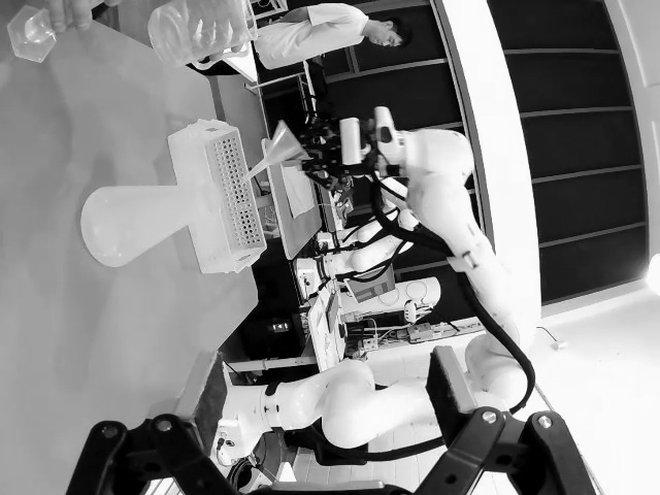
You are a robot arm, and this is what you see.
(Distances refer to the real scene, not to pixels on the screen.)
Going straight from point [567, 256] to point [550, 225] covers 0.52 m.
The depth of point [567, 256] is 4.27 m.
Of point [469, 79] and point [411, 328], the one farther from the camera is point [411, 328].
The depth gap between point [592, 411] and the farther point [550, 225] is 1.63 m.
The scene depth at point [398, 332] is 4.64 m.
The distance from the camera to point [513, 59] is 3.78 m.
